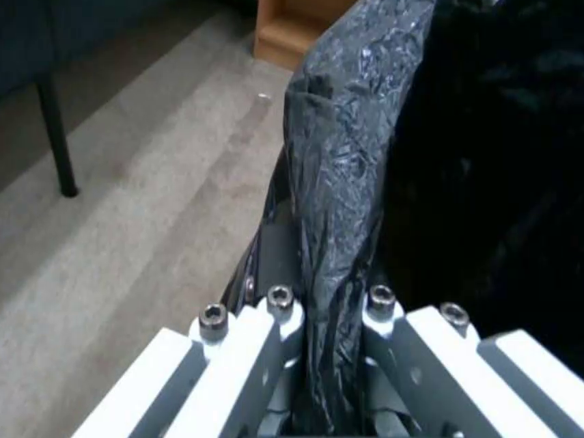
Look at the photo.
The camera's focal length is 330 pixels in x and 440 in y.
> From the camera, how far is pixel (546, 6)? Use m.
0.144
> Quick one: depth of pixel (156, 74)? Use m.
0.921
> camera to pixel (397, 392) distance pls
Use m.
0.089
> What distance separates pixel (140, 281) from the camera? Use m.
0.523
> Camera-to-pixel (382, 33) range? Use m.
0.124
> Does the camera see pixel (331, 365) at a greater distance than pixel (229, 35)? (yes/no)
no
